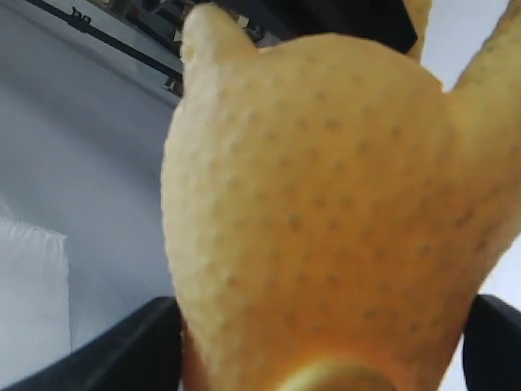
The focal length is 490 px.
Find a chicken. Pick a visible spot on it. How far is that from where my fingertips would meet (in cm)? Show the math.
Where the fingertips would meet: at (326, 350), depth ≈ 12.0 cm
Chicken: at (345, 198), depth ≈ 8.4 cm
Ahead = object depth − fingertip depth = 8.4 − 12.0 = -3.6 cm
Right of the fingertips ≈ 0.3 cm
Down from the fingertips ≈ -3.5 cm
Distance = √(ahead² + right² + down²) = √((-3.6)² + 0.3² + (-3.5)²) = 5.0 cm
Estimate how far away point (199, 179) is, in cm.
8.6
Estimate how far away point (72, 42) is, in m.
0.840
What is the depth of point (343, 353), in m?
0.091
